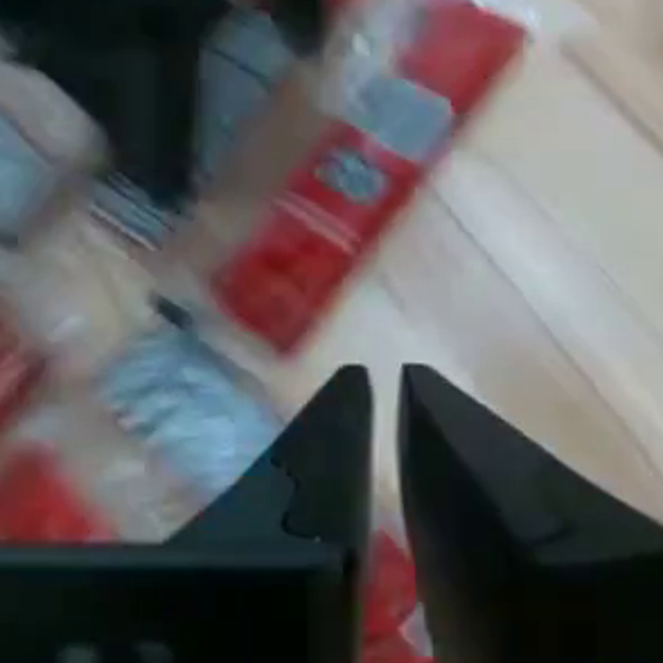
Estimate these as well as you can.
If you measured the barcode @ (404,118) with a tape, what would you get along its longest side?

I'd put the barcode @ (404,118) at 3.9 centimeters.

